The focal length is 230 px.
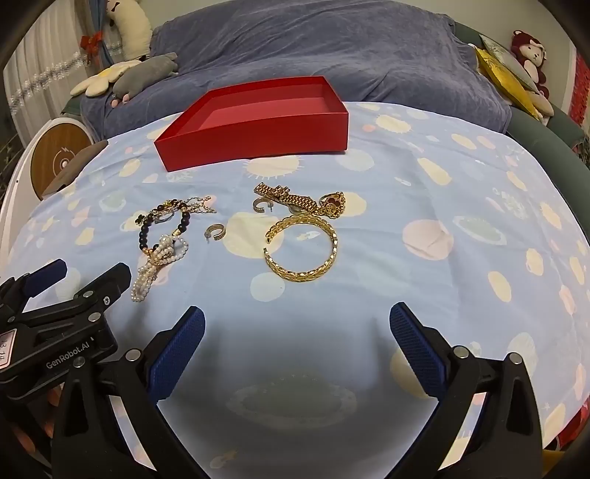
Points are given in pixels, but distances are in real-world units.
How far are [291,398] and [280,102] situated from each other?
45.3 centimetres

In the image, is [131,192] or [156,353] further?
[131,192]

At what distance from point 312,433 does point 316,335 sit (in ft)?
0.21

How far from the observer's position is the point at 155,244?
18.5 centimetres

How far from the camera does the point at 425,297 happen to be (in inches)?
5.47

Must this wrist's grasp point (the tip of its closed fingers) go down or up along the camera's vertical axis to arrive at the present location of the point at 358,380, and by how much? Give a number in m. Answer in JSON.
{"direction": "down", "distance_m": 0.046}

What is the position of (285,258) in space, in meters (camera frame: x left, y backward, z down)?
(0.007, -0.169, 0.014)

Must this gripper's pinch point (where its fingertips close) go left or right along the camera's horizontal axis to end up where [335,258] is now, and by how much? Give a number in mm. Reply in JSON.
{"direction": "right", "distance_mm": 28}

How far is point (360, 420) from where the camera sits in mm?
95

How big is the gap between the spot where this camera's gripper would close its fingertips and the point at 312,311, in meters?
0.02

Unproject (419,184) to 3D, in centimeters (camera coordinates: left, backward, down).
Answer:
(-13.4, -21.5, -6.0)

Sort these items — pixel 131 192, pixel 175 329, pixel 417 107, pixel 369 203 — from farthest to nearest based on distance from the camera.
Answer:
pixel 417 107 > pixel 131 192 > pixel 369 203 > pixel 175 329

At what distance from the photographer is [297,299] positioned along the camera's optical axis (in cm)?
14.8

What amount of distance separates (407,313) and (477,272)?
11.0cm

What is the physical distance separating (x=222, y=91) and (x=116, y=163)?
0.25 meters

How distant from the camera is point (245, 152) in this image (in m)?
0.25

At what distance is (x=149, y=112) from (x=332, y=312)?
1.12 m

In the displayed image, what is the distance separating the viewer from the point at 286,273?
6.22 inches

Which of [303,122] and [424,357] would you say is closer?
[424,357]

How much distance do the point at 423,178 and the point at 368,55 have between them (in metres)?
1.03

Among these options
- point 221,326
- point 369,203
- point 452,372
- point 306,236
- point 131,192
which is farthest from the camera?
point 131,192

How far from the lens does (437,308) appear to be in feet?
0.43

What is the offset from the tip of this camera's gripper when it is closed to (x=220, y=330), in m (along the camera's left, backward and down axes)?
(0.050, -0.006, 0.024)

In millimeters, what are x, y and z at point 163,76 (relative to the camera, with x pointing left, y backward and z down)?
(756, -878, -932)

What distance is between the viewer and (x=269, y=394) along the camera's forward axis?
10.9cm

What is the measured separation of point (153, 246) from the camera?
0.588 feet

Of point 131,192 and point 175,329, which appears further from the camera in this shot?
point 131,192
